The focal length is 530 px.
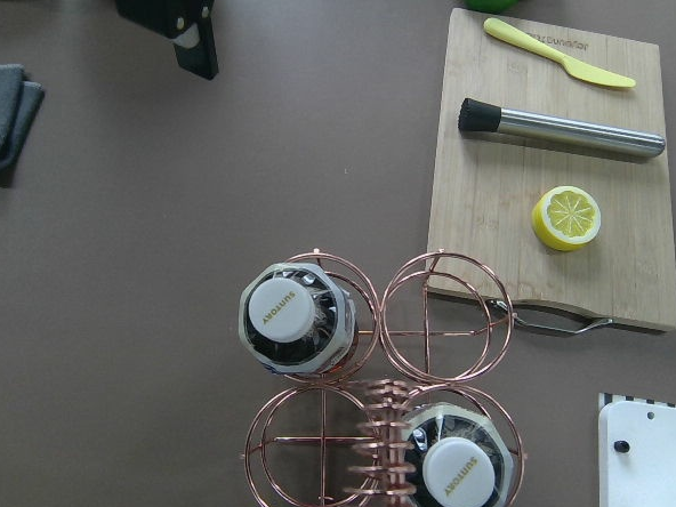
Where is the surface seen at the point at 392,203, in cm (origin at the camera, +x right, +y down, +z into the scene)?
(5.4, -4.9, 52.5)

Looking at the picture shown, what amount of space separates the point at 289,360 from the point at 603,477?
0.321 metres

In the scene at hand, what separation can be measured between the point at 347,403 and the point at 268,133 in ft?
0.909

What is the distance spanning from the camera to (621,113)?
0.579 metres

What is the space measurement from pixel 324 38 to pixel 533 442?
0.458 m

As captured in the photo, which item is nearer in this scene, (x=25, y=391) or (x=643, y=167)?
(x=25, y=391)

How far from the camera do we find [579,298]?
1.616 ft

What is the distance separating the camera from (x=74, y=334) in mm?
459

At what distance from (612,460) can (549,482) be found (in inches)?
2.20

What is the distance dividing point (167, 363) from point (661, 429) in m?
0.432

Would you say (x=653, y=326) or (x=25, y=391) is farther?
(x=653, y=326)

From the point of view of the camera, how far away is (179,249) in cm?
49.2

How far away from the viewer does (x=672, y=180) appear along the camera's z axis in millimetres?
560

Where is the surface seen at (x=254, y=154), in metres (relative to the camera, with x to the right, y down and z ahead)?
(-0.084, -0.099, 0.531)

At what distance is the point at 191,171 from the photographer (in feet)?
1.705

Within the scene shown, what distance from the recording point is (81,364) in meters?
0.452

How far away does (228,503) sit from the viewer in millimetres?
425

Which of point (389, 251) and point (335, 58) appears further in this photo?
point (335, 58)

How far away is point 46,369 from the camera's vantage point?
0.448 m

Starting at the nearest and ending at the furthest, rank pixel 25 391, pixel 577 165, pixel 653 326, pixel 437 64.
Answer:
1. pixel 25 391
2. pixel 653 326
3. pixel 577 165
4. pixel 437 64

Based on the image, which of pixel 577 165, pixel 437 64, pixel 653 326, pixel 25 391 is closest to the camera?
pixel 25 391

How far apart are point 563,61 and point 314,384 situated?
1.457ft

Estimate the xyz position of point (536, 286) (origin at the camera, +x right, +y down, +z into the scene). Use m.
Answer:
(0.183, 0.030, 0.491)
